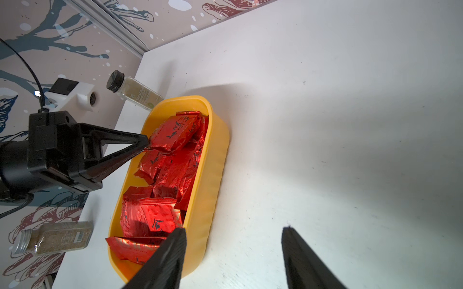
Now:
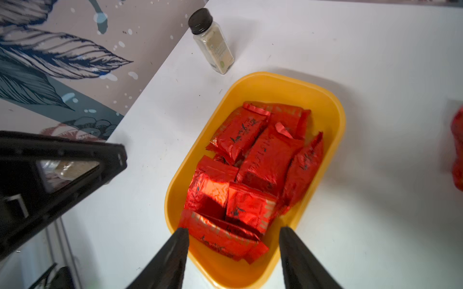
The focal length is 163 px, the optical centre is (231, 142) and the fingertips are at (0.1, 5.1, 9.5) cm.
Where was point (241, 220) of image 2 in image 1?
[163, 230]
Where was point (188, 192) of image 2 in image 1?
[121, 224]
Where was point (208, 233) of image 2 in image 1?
[136, 252]
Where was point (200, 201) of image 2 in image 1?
[132, 227]
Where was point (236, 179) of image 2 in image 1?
[153, 195]
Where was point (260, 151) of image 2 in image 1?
[168, 163]
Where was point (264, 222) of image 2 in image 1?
[179, 224]
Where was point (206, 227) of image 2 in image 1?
[131, 248]
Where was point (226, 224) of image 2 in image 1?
[149, 238]
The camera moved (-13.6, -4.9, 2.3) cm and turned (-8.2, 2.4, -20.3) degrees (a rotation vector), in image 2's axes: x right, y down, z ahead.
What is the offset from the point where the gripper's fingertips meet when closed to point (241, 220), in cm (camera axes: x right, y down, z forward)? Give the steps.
In image 1: (163, 230)
Lens distortion: small
Corrected for the turn = (163, 230) rotated by (8.2, -2.4, 20.3) degrees = (137, 175)
Shift in x = 137 - 241 = -104 px
Pixels from centre = 137 - 231 = -94 px
Depth = (focal length · move right - pixels from centre · move ahead) / shift = (163 · (-13.6) - (-94) · 2.3) / (-104) = (-2216.8 - (-216.2)) / (-104) = -2000.6 / (-104) = 19.2 cm
Right of the camera ≈ 1.1 cm
Down from the camera ≈ 8.5 cm
From the fingertips = (right, down, depth) - fingertips = (1.1, 8.5, 19.2) - (0.1, 5.1, 9.5) = (1.0, 3.4, 9.7) cm
Would closing now pinch that exact spot? no
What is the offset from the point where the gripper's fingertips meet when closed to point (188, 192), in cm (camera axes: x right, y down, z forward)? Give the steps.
In image 1: (121, 224)
Lens distortion: small
Corrected for the turn = (121, 224) rotated by (8.2, -2.4, 20.3) degrees = (98, 156)
Shift in x = 98 - 188 = -90 px
Pixels from centre = 98 - 231 = -133 px
Depth = (focal length · move right - pixels from centre · move ahead) / shift = (163 · (-13.6) - (-133) · 2.3) / (-90) = (-2216.8 - (-305.9)) / (-90) = -1910.9 / (-90) = 21.2 cm
Right of the camera ≈ -5.7 cm
Down from the camera ≈ 6.0 cm
From the fingertips = (right, down, depth) - fingertips = (-5.7, 6.0, 21.2) - (0.1, 5.1, 9.5) = (-5.8, 0.9, 11.7) cm
Would closing now pinch that exact spot? no
